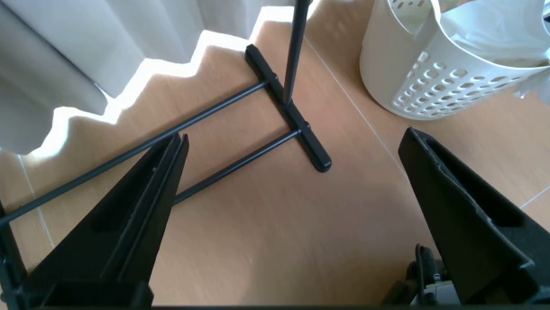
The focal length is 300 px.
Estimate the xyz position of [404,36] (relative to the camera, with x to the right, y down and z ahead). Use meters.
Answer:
(0.238, -0.219, 0.547)

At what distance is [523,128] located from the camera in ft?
2.653

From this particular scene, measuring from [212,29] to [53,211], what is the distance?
0.624 meters

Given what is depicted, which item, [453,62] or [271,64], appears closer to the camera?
[453,62]

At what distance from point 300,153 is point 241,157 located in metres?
0.155

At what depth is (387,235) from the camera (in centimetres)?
72.3

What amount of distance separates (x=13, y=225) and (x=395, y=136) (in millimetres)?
995

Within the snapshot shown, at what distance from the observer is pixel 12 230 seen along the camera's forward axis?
712mm

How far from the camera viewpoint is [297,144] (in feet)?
2.568

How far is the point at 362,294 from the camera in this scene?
2.241ft

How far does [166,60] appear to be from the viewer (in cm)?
78.4

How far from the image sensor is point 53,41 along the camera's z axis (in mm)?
519

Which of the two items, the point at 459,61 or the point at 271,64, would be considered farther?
the point at 271,64

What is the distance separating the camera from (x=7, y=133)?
64.3 cm

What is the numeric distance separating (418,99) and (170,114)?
24.50 inches

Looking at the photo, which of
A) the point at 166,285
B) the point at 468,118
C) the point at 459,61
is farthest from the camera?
the point at 468,118

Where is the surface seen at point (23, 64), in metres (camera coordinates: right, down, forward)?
(-0.453, -0.162, 0.522)

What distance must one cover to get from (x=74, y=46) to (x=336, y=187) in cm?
64.6

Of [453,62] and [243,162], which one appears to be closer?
[453,62]

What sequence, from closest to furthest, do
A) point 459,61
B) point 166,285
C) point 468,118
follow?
1. point 459,61
2. point 166,285
3. point 468,118

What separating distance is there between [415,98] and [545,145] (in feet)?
1.430

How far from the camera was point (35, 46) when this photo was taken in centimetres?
50.5

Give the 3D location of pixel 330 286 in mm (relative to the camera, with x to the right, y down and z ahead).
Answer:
(127, 303, 687)
